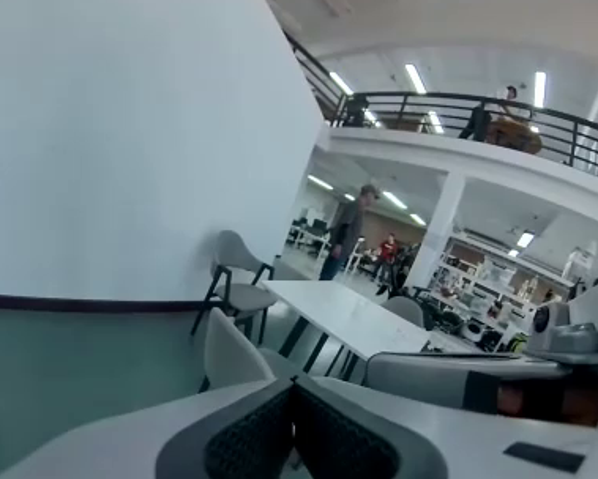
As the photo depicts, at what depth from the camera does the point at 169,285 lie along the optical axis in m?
1.71

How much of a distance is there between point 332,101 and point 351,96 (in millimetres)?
454

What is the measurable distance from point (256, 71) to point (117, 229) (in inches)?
59.32

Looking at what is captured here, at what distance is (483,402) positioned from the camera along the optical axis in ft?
0.26

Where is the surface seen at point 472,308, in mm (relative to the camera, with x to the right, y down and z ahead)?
(2161, 822, 2519)

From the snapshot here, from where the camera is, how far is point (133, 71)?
1.09 metres

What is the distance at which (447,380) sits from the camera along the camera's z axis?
9.4cm

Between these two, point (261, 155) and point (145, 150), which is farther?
point (261, 155)

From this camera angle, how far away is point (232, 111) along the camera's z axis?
1.62m

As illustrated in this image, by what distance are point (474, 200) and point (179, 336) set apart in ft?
16.02

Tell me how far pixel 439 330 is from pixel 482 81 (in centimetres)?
595.2

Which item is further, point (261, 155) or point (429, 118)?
point (429, 118)

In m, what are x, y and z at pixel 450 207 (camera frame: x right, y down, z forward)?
(2.030, -0.457, 2.908)

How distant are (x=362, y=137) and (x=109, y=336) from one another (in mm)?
4238

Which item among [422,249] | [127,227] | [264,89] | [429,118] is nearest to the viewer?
[127,227]

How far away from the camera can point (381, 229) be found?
6.50m

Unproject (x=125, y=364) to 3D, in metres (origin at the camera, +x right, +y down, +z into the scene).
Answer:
(-1.002, 0.711, 1.080)

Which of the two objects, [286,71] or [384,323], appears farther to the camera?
[286,71]

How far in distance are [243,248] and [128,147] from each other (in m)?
1.07

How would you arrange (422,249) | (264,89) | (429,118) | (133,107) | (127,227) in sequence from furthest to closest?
(429,118)
(422,249)
(264,89)
(127,227)
(133,107)

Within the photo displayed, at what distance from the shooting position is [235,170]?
1802mm

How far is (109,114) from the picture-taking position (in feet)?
3.58

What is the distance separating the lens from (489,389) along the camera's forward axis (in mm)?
80
